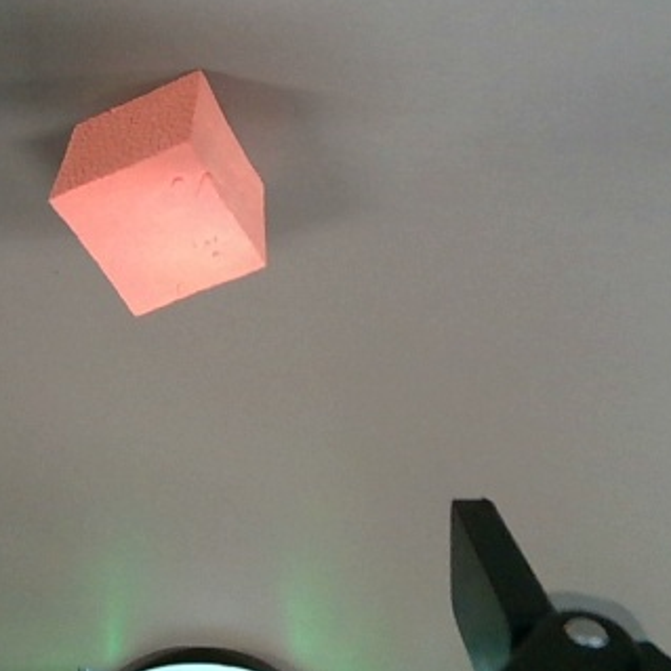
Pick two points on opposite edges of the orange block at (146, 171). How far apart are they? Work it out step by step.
Real size ≈ 8.1 cm
Opposite edges: (118, 108), (199, 288)
Size in the image = √((199 - 118)² + (288 - 108)²) = 197 px
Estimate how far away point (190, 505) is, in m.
0.491
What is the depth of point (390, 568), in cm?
52.2
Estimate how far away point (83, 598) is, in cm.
54.7
